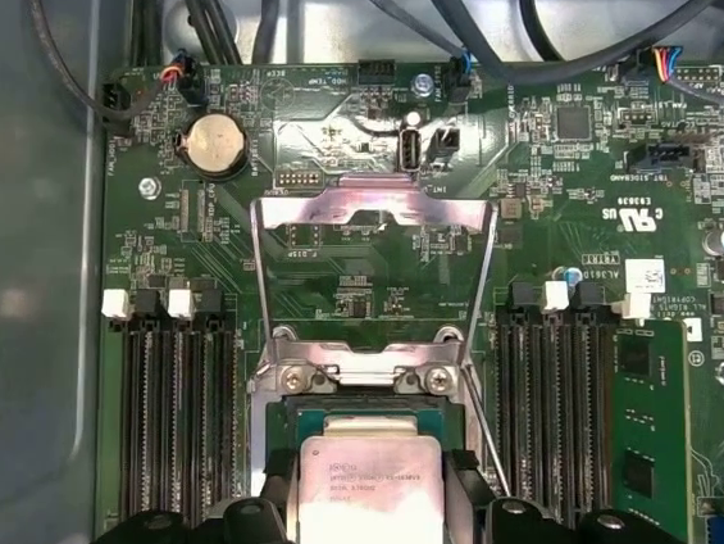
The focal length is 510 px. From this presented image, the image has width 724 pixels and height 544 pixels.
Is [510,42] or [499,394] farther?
[510,42]

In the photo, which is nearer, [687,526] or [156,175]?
[687,526]

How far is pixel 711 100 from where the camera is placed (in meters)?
0.166

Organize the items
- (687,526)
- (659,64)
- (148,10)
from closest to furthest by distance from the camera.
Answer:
(687,526) < (659,64) < (148,10)

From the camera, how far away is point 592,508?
16.5 cm

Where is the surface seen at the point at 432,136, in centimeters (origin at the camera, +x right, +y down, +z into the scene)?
(2.4, -4.6, 17.3)

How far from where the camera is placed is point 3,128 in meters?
0.125

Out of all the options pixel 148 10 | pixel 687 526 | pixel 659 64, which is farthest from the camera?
pixel 148 10

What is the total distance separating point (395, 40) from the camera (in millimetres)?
191

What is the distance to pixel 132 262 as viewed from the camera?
170 mm

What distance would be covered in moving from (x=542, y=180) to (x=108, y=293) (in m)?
0.146

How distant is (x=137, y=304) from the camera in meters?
0.153

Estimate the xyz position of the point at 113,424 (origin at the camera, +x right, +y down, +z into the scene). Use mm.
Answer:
(-82, 50, 164)

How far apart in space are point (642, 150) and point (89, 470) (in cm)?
21.5

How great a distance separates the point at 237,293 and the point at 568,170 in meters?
0.120

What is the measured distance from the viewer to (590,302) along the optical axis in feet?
0.507

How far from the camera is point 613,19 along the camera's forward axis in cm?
19.4

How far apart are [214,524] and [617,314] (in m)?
0.129

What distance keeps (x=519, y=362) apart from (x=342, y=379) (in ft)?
0.191

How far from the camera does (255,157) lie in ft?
0.570

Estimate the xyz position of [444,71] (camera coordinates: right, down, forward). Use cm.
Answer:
(2.8, -6.9, 17.6)

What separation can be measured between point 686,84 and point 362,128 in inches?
4.45

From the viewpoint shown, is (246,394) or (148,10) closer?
(246,394)
